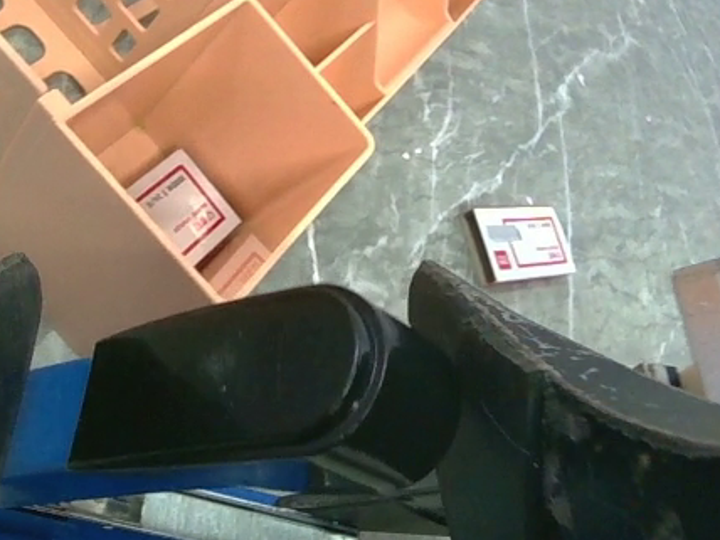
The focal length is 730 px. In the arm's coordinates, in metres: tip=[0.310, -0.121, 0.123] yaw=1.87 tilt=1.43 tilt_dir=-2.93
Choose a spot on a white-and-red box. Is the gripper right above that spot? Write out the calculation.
White-and-red box: pixel (524, 243)
Spot straight below the gripper: (50, 391)
Gap right in the image: about 0.233 m
Gap up in the image: about 0.107 m
Image right, in the arm's axes = (cos(yaw), sin(yaw)) = (cos(1.87), sin(1.87)) = (-0.295, 0.956)
Image up, in the arm's axes = (-sin(yaw), cos(yaw)) = (-0.956, -0.295)
Move = gap right * image right + gap up * image up = 0.233 * (-0.295, 0.956) + 0.107 * (-0.956, -0.295) = (-0.171, 0.191) m
New position = tip + move = (0.310, -0.121) + (-0.171, 0.191) = (0.139, 0.070) m
Distance to move = sqrt((-0.171)^2 + 0.191^2) = 0.256 m
Lined up (within 0.02 m)? 0.256 >= 0.02, so no
